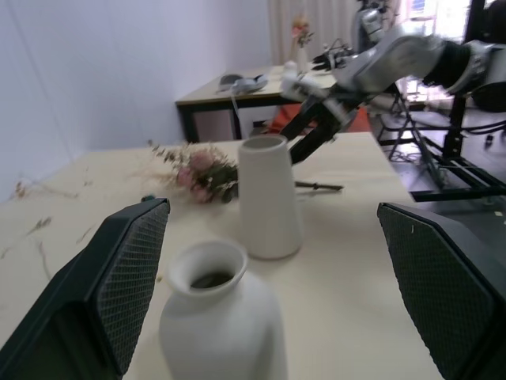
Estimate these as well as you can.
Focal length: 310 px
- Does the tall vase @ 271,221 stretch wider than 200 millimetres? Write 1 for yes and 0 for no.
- 0
